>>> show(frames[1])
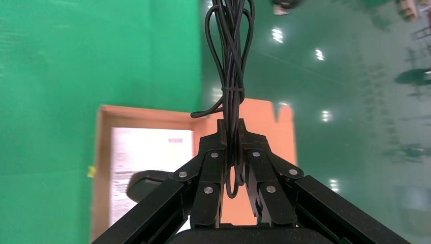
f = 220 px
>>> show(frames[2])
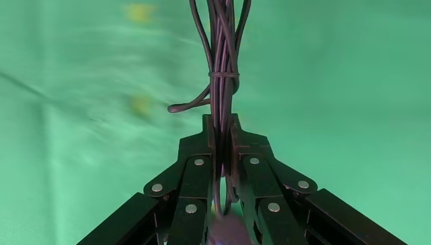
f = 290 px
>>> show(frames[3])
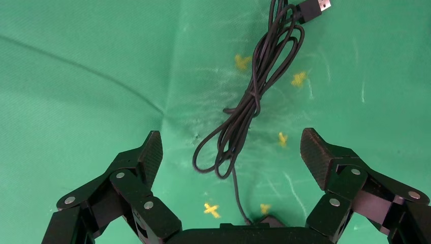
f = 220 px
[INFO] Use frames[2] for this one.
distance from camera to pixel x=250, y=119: 24.2cm
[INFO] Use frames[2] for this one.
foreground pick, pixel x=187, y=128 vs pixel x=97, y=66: pixel x=97, y=66
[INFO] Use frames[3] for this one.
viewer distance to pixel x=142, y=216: 7.7cm
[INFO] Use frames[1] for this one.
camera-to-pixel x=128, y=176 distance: 35.3cm
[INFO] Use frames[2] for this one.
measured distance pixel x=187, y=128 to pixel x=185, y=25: 7.8cm
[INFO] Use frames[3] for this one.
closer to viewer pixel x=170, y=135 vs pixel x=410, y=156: pixel x=170, y=135
